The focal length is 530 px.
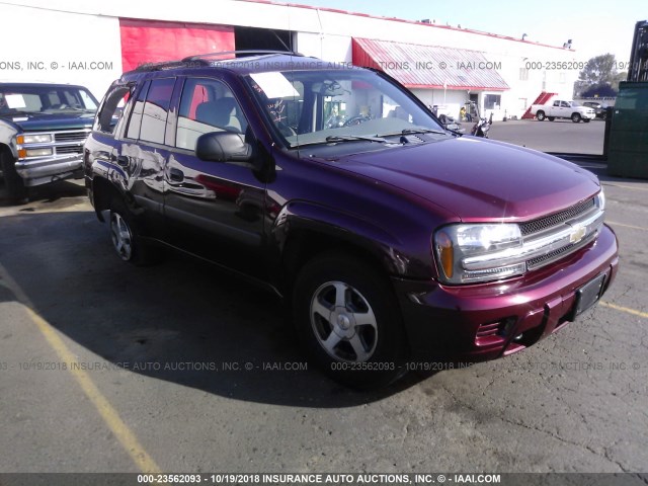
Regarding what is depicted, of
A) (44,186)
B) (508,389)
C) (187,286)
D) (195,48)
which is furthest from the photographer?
(195,48)

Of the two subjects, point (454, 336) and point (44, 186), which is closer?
point (454, 336)

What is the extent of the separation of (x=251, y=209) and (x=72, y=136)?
275 inches

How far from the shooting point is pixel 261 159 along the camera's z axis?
3.34 metres

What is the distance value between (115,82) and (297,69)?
100 inches

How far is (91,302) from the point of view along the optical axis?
4641mm

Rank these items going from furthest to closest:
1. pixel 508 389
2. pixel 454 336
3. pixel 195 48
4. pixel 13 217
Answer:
pixel 195 48 → pixel 13 217 → pixel 508 389 → pixel 454 336

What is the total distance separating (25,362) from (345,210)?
2528mm

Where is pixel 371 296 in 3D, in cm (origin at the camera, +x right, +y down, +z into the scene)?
(25, 28, 281)

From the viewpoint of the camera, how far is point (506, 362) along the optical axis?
11.4ft

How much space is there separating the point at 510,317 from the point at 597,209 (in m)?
1.24

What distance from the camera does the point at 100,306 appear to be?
14.9ft

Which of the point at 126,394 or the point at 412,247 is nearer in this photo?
the point at 412,247

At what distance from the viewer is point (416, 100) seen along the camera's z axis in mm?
4508

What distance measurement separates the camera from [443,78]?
36.6 m

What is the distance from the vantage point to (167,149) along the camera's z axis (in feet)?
13.7

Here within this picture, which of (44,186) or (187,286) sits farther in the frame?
(44,186)

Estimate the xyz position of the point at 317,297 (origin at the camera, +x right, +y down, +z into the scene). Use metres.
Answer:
(-0.04, 0.32, 3.15)

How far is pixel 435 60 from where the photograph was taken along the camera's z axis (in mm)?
36344

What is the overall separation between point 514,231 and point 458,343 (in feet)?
2.06

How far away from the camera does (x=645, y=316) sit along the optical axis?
4.05m

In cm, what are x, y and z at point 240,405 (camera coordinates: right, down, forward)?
(-49, 95, 308)

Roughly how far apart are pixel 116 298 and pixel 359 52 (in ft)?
93.3
